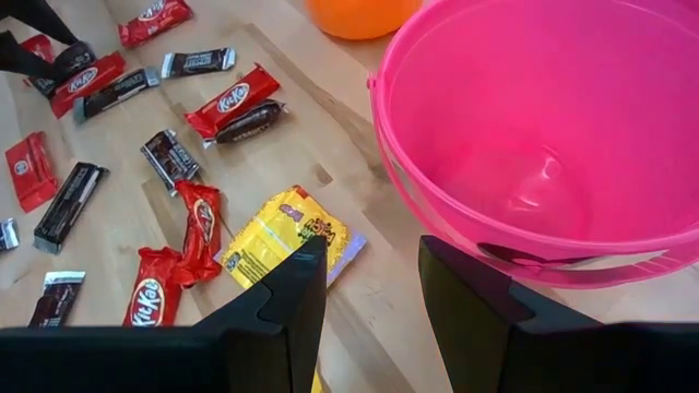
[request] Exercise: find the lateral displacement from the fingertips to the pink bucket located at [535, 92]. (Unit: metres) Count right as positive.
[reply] 0.104
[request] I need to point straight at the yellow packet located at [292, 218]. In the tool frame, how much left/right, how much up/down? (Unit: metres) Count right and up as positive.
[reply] -0.050, -0.048
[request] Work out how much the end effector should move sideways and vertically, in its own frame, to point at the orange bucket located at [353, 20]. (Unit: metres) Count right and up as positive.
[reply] -0.007, 0.089
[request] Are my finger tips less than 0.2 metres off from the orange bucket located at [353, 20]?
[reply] no
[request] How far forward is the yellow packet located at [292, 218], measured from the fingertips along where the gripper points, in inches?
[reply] 5.2
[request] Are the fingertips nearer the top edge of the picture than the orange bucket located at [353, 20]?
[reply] no
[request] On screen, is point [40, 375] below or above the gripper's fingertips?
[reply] below
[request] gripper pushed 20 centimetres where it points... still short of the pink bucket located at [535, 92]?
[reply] no
